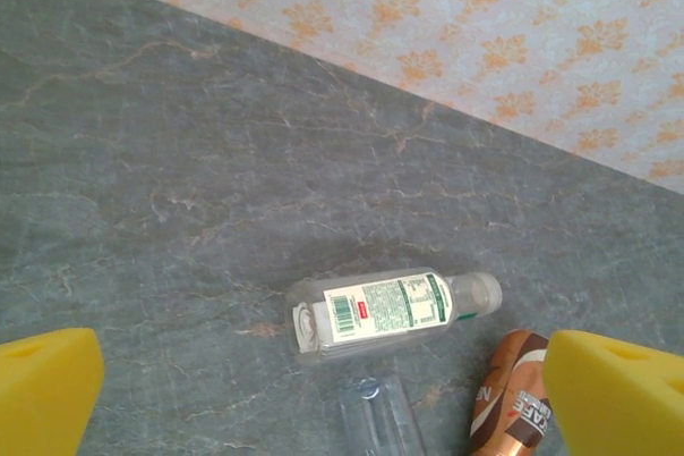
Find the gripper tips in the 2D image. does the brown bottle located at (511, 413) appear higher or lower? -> lower
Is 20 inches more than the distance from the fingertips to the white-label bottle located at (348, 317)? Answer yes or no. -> yes
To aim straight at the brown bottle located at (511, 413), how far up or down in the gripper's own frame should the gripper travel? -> down by 10.0 inches
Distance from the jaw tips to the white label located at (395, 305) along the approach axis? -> 7.9 inches
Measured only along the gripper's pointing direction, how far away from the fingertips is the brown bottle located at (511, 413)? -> 7.0 inches
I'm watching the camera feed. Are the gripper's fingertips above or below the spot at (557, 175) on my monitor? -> below
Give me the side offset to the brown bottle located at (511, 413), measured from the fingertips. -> right by 6.2 inches
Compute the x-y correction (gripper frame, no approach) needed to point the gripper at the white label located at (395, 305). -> right by 2.3 inches, down by 6.4 inches
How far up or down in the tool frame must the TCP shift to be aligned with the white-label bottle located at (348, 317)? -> down by 6.1 inches
